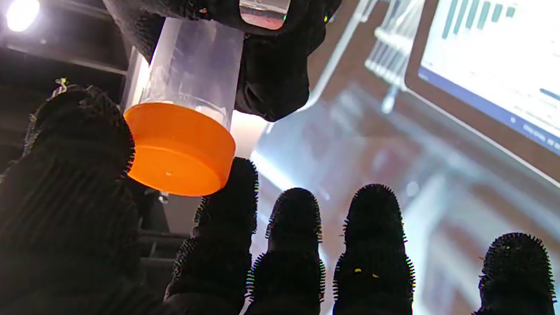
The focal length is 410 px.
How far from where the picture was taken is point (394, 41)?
2.867ft

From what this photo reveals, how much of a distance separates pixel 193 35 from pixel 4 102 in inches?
190.57

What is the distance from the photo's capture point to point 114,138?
0.086 m

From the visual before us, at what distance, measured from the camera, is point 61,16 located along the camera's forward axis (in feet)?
14.041

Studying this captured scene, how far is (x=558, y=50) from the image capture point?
60.8 cm

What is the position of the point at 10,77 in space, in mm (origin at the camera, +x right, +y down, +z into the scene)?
(-2812, -824, 4202)

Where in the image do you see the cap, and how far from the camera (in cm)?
[179,148], 12.4 cm

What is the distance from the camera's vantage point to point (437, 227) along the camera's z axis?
0.715 meters

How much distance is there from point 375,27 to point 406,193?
380 mm

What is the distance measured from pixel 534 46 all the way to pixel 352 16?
43.9 cm

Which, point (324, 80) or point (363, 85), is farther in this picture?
point (324, 80)

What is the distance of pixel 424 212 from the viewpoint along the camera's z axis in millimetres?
743

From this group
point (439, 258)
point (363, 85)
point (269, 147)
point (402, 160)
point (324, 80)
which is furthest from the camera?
point (269, 147)

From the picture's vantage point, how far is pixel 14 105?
4.094 metres

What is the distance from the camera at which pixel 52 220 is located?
66mm

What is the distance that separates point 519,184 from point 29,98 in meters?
4.816

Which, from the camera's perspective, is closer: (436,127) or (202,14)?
(202,14)

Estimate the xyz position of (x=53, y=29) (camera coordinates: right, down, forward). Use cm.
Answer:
(-238.2, -134.1, 427.0)
